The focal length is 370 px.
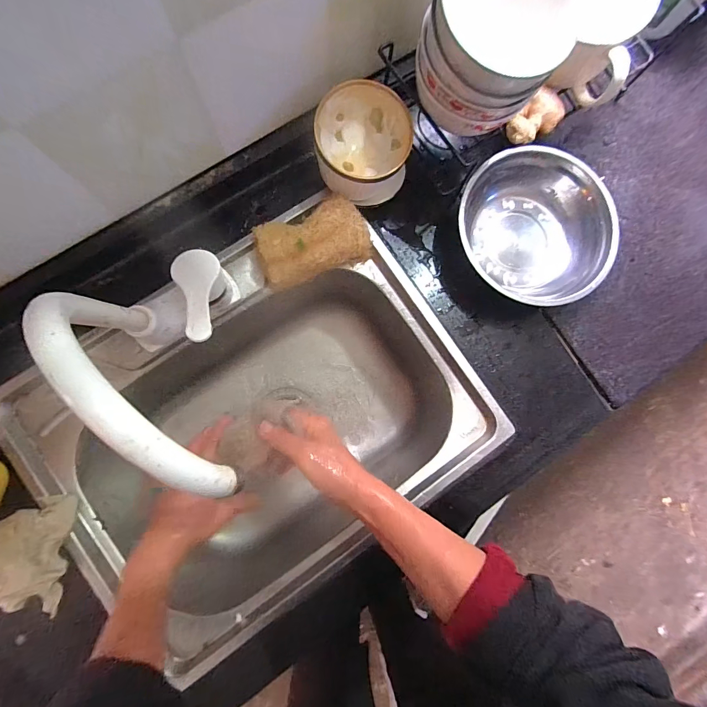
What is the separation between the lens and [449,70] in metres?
0.366

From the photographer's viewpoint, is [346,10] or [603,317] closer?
[346,10]

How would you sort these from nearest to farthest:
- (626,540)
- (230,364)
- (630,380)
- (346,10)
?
(346,10) < (630,380) < (230,364) < (626,540)

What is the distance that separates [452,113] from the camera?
0.399m

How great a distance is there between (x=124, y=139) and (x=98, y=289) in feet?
0.656

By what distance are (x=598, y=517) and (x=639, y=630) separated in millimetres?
430

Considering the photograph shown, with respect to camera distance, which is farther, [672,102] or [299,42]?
[672,102]

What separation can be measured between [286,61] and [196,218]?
0.204 meters

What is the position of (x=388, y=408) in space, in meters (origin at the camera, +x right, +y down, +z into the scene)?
(0.063, 0.099, 0.666)

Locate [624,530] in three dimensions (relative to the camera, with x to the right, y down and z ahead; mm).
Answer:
(825, 539, 1132)

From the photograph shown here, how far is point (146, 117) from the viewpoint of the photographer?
346mm

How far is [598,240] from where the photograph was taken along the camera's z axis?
48.3 centimetres

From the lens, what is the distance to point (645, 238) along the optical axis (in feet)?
1.754

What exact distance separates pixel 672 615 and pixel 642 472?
18.29 inches

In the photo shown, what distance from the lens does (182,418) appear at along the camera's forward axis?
61.1 cm

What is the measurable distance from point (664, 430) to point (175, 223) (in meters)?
1.467

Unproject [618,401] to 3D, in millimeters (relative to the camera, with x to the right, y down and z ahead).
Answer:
(360, 66, 506)

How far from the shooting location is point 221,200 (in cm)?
47.6

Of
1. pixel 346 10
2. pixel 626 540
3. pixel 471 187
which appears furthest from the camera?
pixel 626 540

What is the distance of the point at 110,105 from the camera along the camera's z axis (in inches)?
12.79

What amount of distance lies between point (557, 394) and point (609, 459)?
93.2 centimetres

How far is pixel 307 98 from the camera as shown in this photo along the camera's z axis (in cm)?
44.4

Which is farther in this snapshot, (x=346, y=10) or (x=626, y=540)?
(x=626, y=540)
